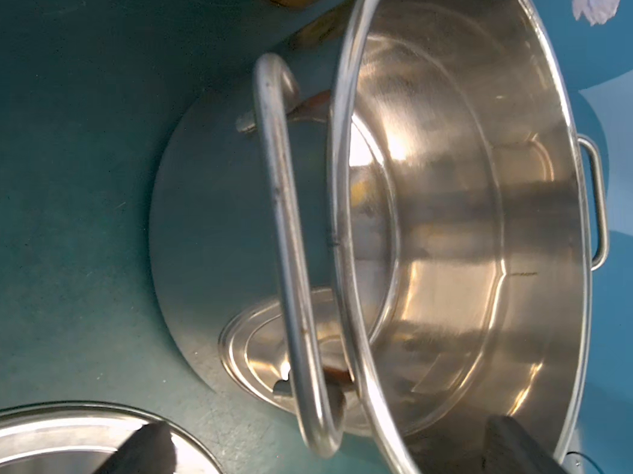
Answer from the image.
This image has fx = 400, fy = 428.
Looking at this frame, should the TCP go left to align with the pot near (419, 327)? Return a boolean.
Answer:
False
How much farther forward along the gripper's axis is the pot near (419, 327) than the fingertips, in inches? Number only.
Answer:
7.5
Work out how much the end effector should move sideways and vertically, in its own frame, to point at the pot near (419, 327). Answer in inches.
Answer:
2.9 to the right, then 6.8 down
